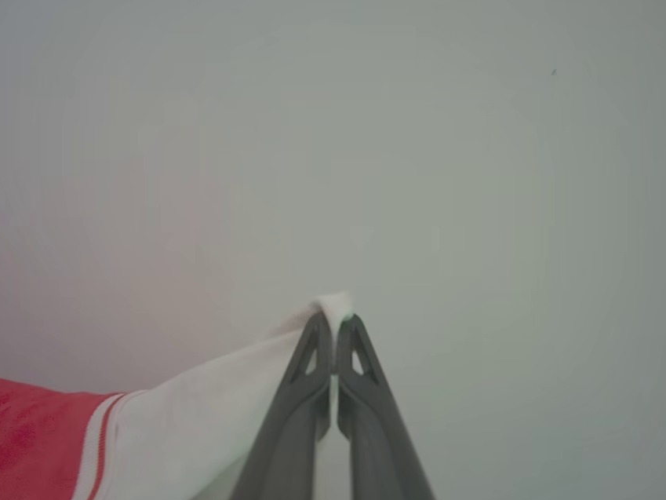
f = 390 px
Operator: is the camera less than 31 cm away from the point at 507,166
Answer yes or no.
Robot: yes
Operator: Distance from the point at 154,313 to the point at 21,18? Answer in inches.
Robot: 6.9 in
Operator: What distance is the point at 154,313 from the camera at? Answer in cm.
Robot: 22.6 cm
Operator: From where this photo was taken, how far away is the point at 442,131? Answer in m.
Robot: 0.222 m
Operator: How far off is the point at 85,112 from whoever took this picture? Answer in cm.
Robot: 20.1 cm
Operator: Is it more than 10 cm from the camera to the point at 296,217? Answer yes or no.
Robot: yes
